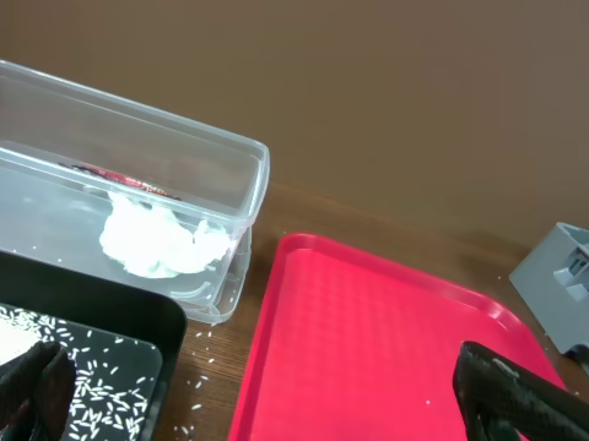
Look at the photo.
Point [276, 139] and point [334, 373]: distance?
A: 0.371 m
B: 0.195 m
A
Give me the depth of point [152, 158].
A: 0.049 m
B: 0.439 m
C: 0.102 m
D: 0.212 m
B
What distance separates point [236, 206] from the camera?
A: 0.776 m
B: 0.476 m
B
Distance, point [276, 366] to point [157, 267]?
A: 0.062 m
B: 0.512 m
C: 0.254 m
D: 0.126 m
D
